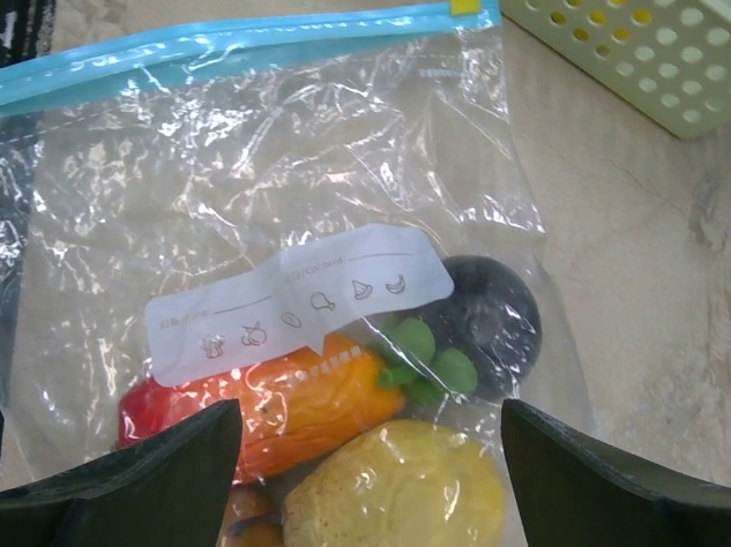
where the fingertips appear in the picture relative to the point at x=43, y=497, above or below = Above
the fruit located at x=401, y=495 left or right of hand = Right
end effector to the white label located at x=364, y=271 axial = 63 mm
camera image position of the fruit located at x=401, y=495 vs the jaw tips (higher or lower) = Lower
